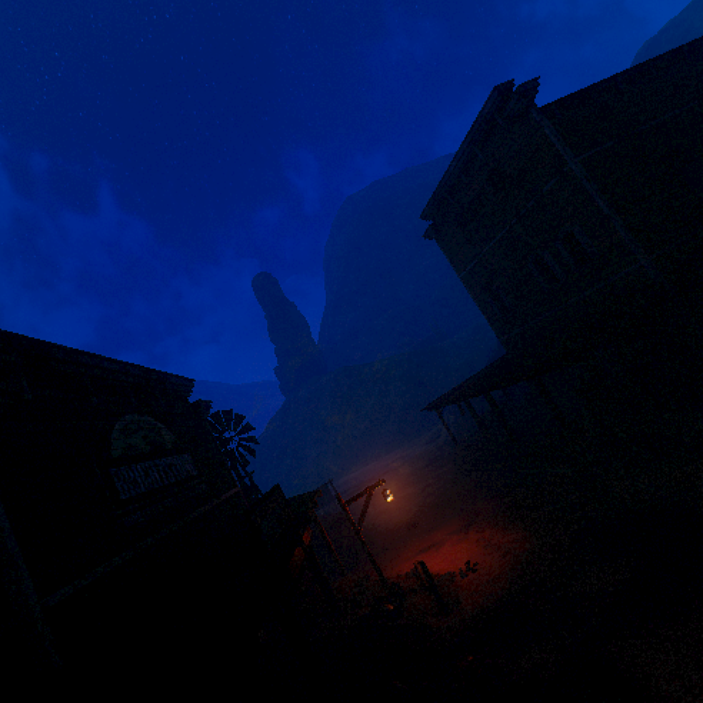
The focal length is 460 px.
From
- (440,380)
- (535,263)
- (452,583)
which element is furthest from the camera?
(440,380)

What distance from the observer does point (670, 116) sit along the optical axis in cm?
1650

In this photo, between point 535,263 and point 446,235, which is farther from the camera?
point 446,235

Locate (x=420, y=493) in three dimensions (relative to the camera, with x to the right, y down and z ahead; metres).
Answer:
(3.71, 7.64, 25.04)

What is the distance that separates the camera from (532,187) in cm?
1749

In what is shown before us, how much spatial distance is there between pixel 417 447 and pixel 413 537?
24.9 meters

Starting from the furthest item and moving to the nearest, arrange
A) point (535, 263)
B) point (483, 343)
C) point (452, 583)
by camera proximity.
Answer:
point (483, 343) → point (535, 263) → point (452, 583)

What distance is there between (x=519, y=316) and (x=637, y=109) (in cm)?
920

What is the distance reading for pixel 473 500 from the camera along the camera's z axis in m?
18.9

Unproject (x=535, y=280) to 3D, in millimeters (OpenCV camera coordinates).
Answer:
(7845, -3022, 19862)

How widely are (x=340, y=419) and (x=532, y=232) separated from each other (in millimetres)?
47789

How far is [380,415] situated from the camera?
5870cm

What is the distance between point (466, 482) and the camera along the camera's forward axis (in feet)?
72.9

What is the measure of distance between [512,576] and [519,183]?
547 inches

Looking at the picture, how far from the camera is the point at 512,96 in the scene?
15755 mm

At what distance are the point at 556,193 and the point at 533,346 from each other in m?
6.54

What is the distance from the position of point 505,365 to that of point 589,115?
10217mm

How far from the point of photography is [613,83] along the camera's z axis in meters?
16.5

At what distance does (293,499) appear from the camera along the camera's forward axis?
47.5 feet

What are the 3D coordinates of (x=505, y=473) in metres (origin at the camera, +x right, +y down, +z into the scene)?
(6.59, 5.25, 20.18)

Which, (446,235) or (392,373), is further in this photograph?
(392,373)

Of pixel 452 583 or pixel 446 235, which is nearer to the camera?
pixel 452 583

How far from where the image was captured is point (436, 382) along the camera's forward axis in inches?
2308
